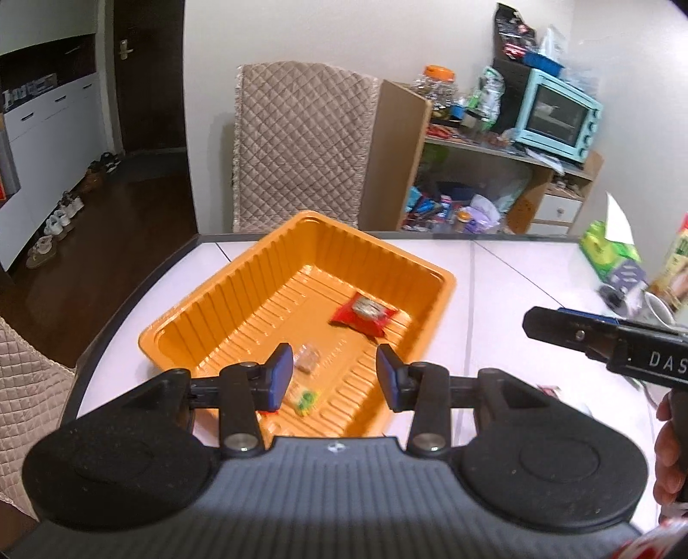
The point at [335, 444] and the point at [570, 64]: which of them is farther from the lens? point at [570, 64]
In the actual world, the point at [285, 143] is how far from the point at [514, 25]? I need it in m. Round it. 1.07
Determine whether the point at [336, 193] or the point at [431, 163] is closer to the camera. point at [336, 193]
